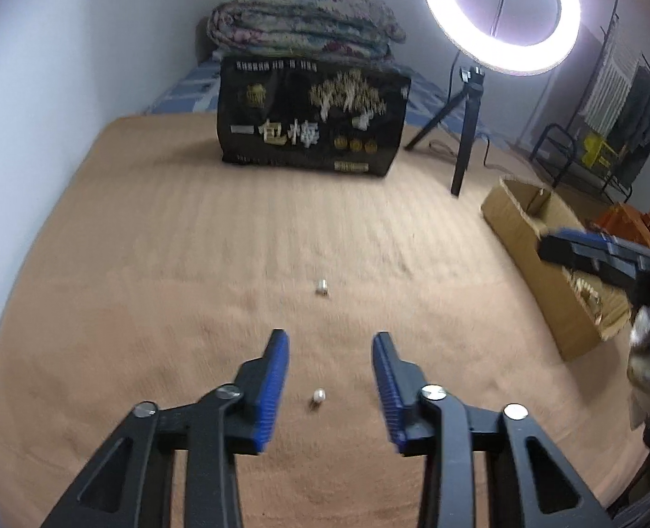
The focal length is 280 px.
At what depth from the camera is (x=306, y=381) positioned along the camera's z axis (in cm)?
19.5

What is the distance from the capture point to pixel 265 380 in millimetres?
78

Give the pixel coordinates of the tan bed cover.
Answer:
(143, 261)

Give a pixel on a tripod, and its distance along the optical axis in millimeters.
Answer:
(468,128), 350 millimeters

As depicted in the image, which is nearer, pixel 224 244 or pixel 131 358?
pixel 131 358

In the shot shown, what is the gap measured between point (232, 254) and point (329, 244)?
0.095 m

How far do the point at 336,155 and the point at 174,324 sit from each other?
27.6cm

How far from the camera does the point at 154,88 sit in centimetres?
52.6

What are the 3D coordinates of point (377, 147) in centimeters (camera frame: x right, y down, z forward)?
(6.9, -15.2, 34.4)

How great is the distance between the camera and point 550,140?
139.2cm

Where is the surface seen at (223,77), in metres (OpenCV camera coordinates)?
(-0.122, -0.223, 0.271)

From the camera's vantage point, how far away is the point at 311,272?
0.258 m

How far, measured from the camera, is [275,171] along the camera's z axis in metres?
0.351

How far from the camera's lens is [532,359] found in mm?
229

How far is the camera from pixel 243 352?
201 millimetres

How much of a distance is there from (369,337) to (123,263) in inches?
9.49

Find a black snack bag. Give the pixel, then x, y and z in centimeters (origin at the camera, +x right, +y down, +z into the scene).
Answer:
[310,118], at (-1.8, -18.0, 31.8)

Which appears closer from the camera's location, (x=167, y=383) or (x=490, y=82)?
(x=167, y=383)

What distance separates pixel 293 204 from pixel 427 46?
1.605 meters

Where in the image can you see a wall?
(50,91)

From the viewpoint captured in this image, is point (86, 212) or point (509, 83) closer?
point (86, 212)
